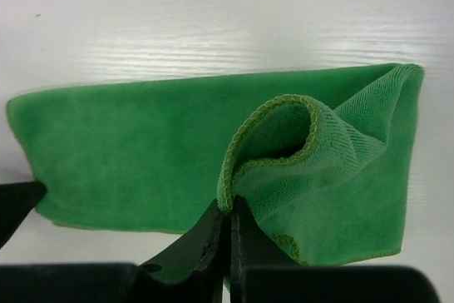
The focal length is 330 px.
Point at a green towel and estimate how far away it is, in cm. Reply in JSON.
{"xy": [126, 156], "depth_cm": 31.6}
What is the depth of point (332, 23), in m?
0.253
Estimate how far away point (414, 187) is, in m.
0.277
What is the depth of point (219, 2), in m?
0.262
